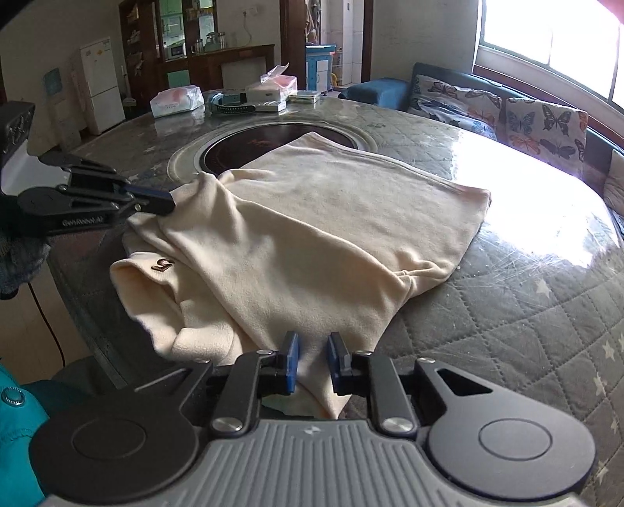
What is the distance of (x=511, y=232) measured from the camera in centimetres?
26.4

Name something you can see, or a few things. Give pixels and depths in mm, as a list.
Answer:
- cream garment (312, 242): 211 mm

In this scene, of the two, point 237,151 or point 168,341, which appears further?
point 237,151

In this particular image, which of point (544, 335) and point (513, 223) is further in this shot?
point (513, 223)

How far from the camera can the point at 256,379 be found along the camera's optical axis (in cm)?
8.2

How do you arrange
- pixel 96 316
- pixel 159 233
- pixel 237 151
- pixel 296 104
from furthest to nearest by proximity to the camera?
pixel 296 104
pixel 237 151
pixel 159 233
pixel 96 316

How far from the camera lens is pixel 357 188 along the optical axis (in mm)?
303

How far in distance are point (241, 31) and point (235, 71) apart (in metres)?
0.476

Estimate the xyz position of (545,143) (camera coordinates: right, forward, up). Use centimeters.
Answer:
(145.6, 122.9, 79.3)

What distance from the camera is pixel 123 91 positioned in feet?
10.671

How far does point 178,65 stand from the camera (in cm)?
187.2

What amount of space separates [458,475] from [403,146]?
0.456 meters

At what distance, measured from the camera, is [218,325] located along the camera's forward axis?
0.175 meters

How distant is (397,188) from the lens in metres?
0.305

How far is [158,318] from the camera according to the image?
182 mm

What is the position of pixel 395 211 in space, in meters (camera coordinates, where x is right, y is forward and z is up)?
(0.082, 0.273, 0.058)

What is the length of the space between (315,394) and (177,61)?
110.73 inches

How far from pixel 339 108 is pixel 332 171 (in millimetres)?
334
